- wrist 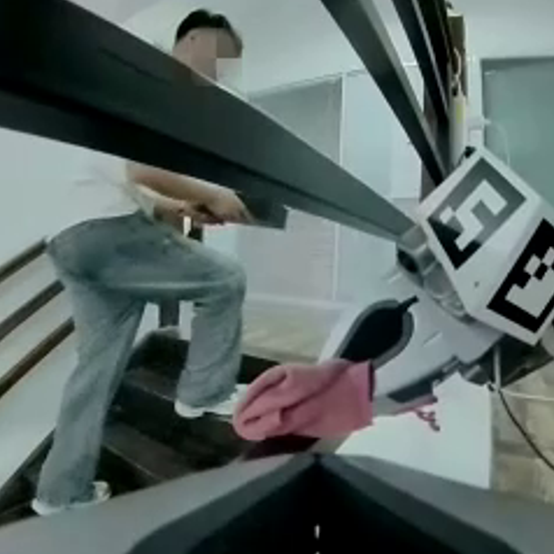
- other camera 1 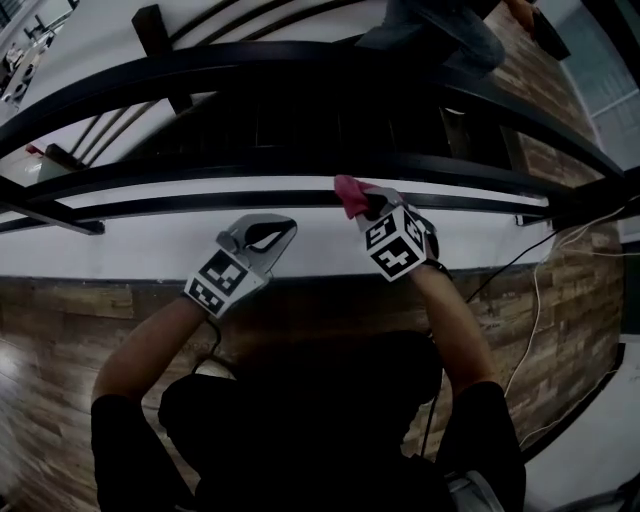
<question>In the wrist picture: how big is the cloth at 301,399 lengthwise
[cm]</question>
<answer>About 8.4 centimeters, I think.</answer>
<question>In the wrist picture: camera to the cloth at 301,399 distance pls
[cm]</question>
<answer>Estimated at 20.7 centimeters.</answer>
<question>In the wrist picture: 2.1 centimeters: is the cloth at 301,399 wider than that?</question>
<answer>Yes</answer>
